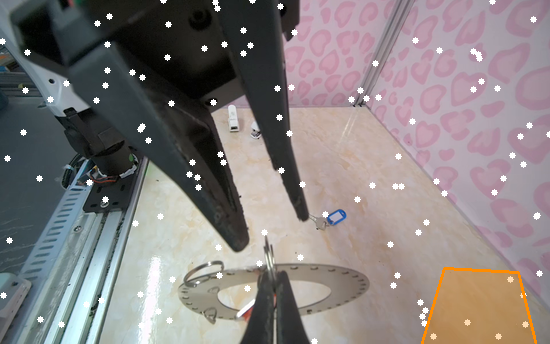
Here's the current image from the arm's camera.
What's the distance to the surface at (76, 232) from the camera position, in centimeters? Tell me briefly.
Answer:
Depth: 32.9 centimetres.
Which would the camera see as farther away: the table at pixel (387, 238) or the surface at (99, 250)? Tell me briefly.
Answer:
It's the table at pixel (387, 238).
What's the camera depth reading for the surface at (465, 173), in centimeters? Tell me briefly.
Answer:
Close to 46.8 centimetres.
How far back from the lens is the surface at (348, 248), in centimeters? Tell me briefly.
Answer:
Close to 36.9 centimetres.
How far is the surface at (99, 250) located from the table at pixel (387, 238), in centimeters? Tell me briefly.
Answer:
Around 52.4 centimetres.
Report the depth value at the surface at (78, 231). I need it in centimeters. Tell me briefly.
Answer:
Its depth is about 33.0 centimetres.
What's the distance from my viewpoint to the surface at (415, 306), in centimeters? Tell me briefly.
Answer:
I'd estimate 31.7 centimetres.
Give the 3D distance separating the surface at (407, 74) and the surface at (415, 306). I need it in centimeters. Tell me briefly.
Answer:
Approximately 59.3 centimetres.
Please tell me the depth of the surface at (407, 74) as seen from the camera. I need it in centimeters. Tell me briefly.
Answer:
I'd estimate 59.7 centimetres.
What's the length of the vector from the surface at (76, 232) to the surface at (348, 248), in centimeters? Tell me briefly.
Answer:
It comes to 48.4 centimetres.
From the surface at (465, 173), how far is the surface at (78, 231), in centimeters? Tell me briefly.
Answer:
Roughly 81.8 centimetres in a straight line.
